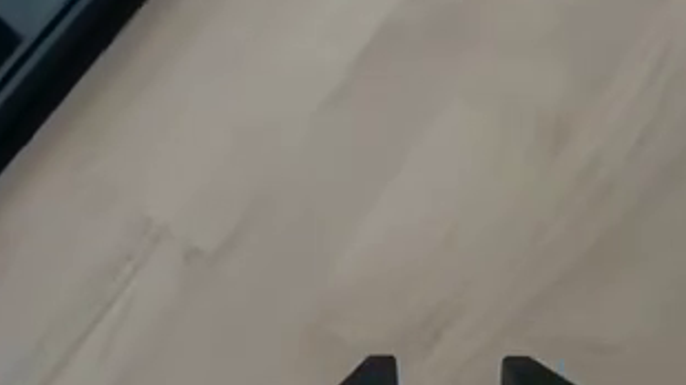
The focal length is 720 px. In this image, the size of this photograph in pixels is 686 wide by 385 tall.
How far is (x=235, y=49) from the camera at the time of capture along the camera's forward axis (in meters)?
0.29

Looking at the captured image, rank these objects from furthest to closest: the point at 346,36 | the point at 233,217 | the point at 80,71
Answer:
the point at 80,71 > the point at 346,36 > the point at 233,217

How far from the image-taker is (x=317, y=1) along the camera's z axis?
0.938 feet

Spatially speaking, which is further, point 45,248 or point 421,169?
point 45,248

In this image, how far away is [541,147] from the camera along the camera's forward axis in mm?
208

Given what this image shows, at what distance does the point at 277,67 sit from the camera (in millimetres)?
275

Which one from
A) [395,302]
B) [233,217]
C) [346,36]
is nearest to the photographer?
[395,302]

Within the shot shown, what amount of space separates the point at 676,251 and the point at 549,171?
43mm

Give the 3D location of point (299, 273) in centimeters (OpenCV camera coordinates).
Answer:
(-1.3, 2.5, 22.0)

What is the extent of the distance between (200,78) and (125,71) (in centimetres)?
4.3

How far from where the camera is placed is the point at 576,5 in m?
0.23

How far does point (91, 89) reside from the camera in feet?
1.04

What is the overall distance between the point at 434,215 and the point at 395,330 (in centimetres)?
3.7

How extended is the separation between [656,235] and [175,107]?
0.19 m

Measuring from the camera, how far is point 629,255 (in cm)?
17.9

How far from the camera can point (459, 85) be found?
23.4cm

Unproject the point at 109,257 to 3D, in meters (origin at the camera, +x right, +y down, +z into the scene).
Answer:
(-0.082, 0.024, 0.258)

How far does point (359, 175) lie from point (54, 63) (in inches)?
6.39

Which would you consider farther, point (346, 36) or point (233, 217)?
point (346, 36)

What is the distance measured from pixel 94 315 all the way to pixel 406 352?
0.381ft

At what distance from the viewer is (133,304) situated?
0.793 feet

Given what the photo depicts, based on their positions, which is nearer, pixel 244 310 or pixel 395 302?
pixel 395 302

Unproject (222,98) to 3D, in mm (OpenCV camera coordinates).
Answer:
(-45, -35, 279)
